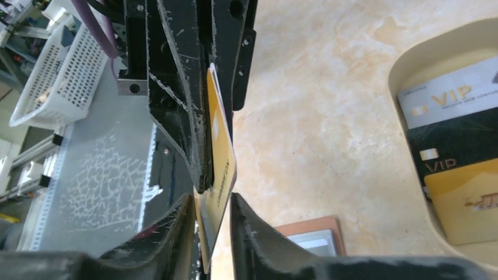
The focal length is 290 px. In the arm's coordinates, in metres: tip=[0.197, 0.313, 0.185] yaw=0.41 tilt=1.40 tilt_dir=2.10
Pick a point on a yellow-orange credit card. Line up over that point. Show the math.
Yellow-orange credit card: pixel (212, 200)
Where the gripper would land: (318, 251)
Offset right in the image ≈ 0.014 m (measured parallel to the ground, though from here the point appears left of the landing spot)
Offset up in the image ≈ -0.010 m (measured parallel to the ground, though from here the point appears above the landing spot)
Image right, in the arm's axes = (cos(yaw), sin(yaw)) = (cos(0.41), sin(0.41)) = (0.917, 0.399)
Image up, in the arm's axes = (-sin(yaw), cos(yaw)) = (-0.399, 0.917)
Move = offset right × image right + offset up × image up = 0.014 × (0.917, 0.399) + (-0.010) × (-0.399, 0.917) = (0.017, -0.004) m
New position = tip + move = (0.197, 0.313) + (0.017, -0.004) = (0.214, 0.309) m
Distance to move = √(0.017² + (-0.004)²) = 0.017 m
Lined up already (within 0.02 m)? 0.017 < 0.02, so yes
